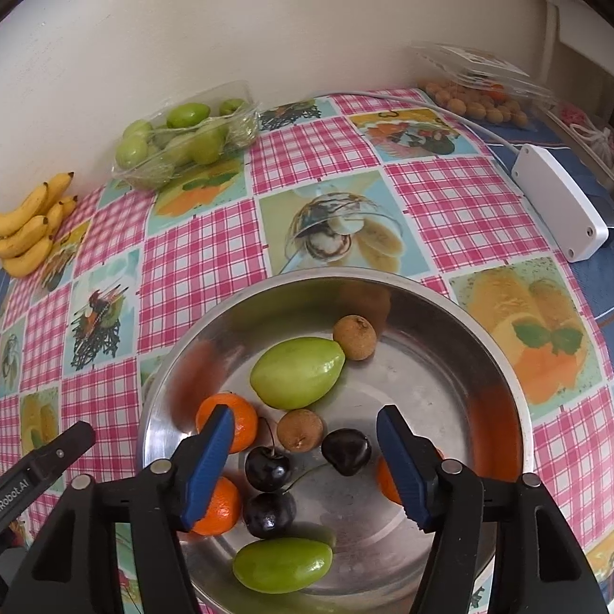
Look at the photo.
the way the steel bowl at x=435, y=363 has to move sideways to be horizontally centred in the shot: left.
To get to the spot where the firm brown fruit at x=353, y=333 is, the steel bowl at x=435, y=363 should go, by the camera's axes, 53 mm left, 19 mm up and 1 mm back.
